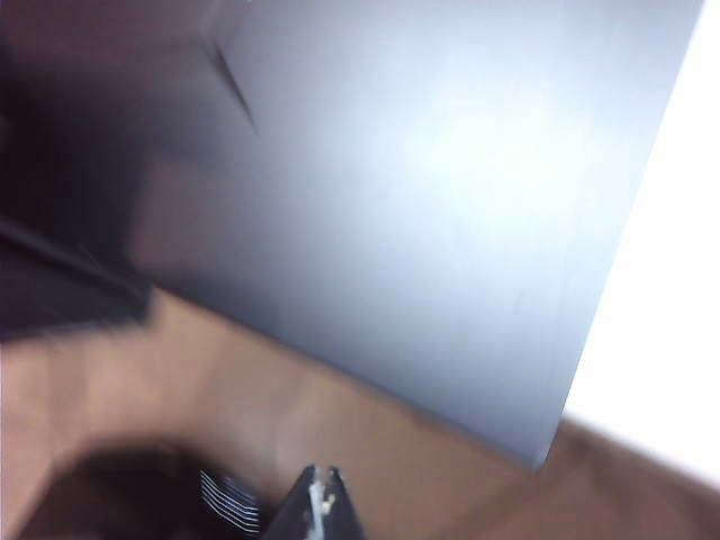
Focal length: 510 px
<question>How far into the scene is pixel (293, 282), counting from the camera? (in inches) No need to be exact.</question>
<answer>7 inches.</answer>
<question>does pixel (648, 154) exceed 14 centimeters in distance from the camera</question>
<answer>Yep.</answer>
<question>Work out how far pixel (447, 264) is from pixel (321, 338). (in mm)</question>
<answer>53 millimeters.</answer>
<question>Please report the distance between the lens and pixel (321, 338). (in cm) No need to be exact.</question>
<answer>18 centimeters.</answer>
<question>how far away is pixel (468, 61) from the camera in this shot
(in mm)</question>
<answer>205 millimeters.</answer>
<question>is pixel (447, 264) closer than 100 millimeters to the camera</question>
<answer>Nope.</answer>
